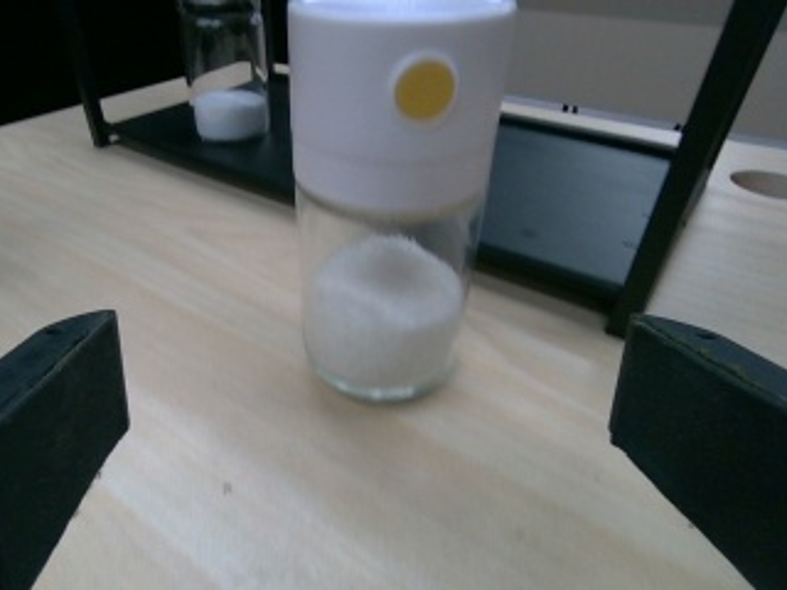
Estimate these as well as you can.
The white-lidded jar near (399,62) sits 12.2 cm from the camera.
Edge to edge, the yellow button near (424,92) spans 1.4 cm.
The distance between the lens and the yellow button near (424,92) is 12.6 cm.
